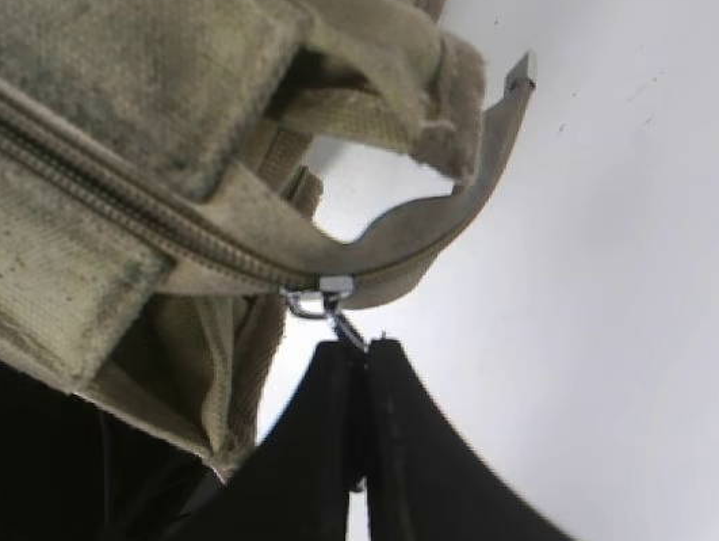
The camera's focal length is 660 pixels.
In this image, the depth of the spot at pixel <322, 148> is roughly 0.251 metres.
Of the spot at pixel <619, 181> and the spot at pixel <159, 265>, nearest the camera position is the spot at pixel <159, 265>.
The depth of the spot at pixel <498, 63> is 0.235 metres.
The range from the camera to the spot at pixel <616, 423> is 0.270 metres.
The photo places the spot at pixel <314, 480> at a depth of 0.077 metres.
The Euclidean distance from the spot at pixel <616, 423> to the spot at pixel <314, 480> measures 0.225 metres.
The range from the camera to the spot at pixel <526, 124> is 0.240 metres.
